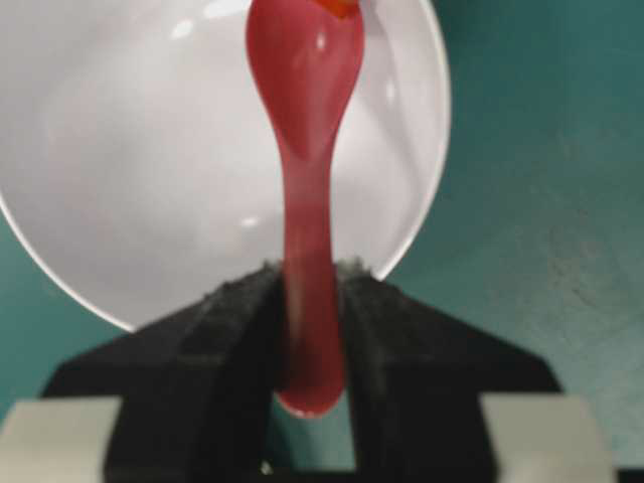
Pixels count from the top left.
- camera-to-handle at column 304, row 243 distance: 162 mm
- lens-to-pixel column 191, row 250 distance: 278 mm
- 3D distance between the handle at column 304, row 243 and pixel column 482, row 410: 91 mm
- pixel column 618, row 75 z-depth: 254 mm
